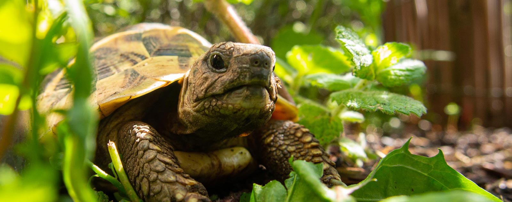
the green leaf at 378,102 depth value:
20.9 centimeters.
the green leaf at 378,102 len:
4.5 centimeters.
